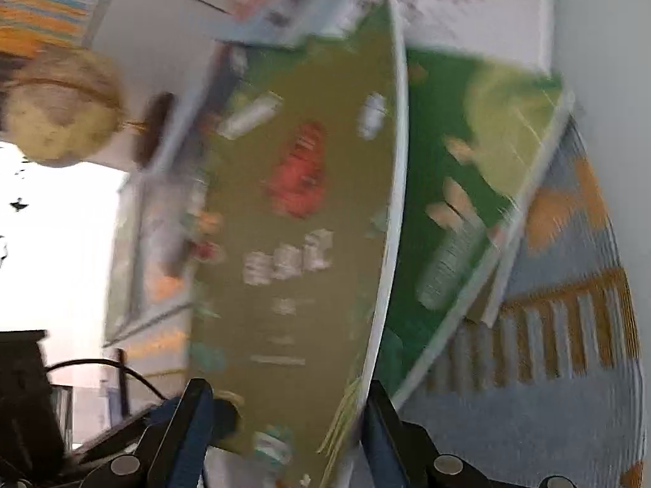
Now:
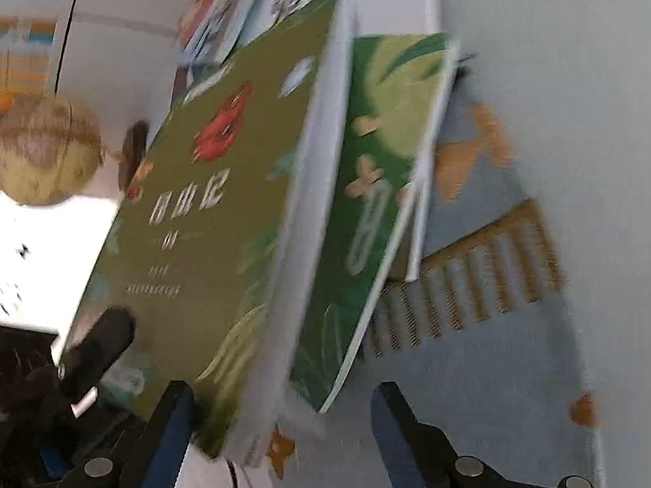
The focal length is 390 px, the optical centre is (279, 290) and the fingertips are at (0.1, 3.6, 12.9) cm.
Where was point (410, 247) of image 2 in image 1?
[491, 291]
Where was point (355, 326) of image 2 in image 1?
[414, 361]
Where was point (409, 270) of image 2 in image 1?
[485, 313]
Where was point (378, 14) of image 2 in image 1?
[485, 38]
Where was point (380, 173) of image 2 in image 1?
[470, 206]
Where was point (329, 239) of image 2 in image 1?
[401, 263]
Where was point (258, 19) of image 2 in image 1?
[340, 10]
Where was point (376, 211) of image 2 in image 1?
[460, 245]
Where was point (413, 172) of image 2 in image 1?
[509, 215]
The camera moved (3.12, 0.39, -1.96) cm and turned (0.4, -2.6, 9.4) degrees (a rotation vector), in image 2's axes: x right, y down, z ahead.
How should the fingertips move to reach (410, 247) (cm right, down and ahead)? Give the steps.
Same point in image 1: (491, 291)
Lens distortion: too large to triangulate
Estimated depth ≈ 14.0 cm
Right of the camera ≈ 4.9 cm
Down from the camera ≈ -1.6 cm
Offset = (right, down, depth) - fingertips = (4.9, -1.6, 14.0) - (0.1, 3.6, 12.9) = (4.8, -5.2, 1.1) cm
Between the fingers? no
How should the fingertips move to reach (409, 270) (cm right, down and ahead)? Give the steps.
Same point in image 1: (485, 313)
Lens distortion: too large to triangulate
Estimated depth ≈ 14.1 cm
Right of the camera ≈ 4.9 cm
Down from the camera ≈ -0.8 cm
Offset = (right, down, depth) - fingertips = (4.9, -0.8, 14.1) - (0.1, 3.6, 12.9) = (4.8, -4.4, 1.2) cm
Between the fingers? no
